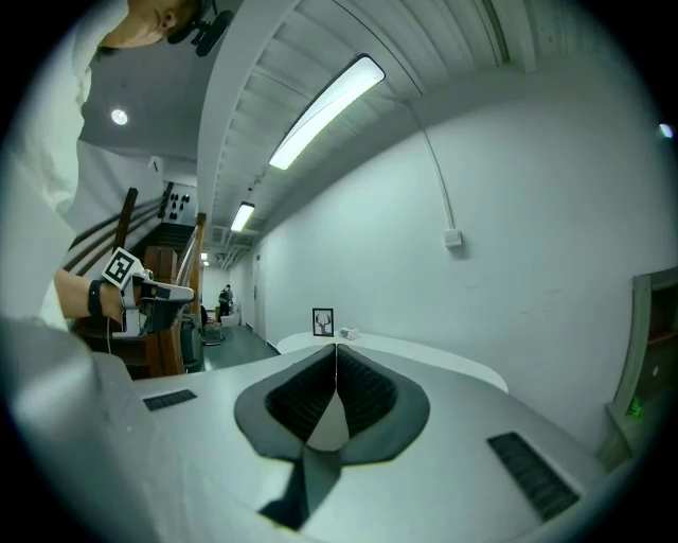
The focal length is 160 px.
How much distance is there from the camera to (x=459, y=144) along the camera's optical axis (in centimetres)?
70.3

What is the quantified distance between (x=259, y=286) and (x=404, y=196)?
10.733 feet

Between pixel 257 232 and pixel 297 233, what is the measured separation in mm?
1831

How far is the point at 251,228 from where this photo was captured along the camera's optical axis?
3.361m

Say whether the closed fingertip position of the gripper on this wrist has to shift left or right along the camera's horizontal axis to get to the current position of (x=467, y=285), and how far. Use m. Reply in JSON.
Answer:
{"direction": "right", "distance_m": 0.683}

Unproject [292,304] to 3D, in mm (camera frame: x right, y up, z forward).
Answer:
(-595, -481, 2037)

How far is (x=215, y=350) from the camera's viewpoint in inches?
85.93

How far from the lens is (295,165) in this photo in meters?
1.784

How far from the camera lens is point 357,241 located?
1.293 m

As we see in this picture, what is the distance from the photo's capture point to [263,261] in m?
3.152

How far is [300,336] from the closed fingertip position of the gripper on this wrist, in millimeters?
1100

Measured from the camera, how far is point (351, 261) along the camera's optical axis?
1.327 meters

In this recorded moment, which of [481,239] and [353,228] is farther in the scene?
[353,228]

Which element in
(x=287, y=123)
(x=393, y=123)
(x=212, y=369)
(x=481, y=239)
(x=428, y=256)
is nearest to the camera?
(x=481, y=239)

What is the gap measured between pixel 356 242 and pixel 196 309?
269.4 centimetres

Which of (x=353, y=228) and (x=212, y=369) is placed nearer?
(x=353, y=228)

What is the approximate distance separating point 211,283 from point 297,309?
4.019 meters

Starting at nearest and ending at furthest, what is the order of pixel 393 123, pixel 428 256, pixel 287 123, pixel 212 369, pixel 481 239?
pixel 481 239 < pixel 428 256 < pixel 393 123 < pixel 287 123 < pixel 212 369

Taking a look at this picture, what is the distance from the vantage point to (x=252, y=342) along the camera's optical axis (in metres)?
2.880

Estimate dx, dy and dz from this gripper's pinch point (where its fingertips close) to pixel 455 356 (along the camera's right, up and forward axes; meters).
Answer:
(0.559, -0.365, 0.493)

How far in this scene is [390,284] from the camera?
1.045m

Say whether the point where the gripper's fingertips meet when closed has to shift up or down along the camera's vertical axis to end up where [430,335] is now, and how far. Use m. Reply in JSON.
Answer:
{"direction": "down", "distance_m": 0.338}

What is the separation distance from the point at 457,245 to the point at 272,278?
2630 mm

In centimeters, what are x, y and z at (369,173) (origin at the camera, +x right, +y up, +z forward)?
(26.6, 81.1, 123.8)

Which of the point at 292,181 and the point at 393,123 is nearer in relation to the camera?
the point at 393,123

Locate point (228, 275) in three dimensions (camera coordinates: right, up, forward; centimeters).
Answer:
(-351.1, -21.9, 453.9)

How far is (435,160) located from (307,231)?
1479mm
